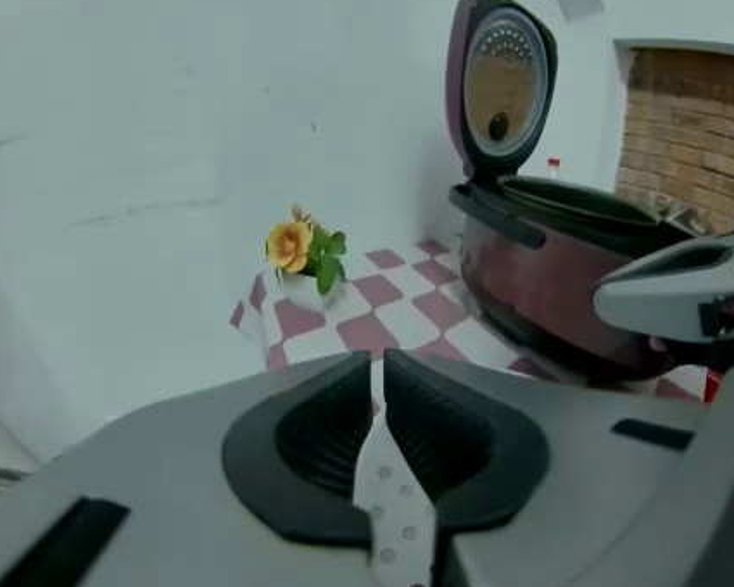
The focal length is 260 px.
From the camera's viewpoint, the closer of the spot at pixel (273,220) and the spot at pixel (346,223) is the spot at pixel (273,220).
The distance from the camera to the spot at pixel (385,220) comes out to 52.9 cm.
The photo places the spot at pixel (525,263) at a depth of 25.5 cm.
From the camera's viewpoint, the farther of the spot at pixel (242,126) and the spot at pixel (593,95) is the spot at pixel (593,95).
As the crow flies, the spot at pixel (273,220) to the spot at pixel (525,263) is 39.2 cm.
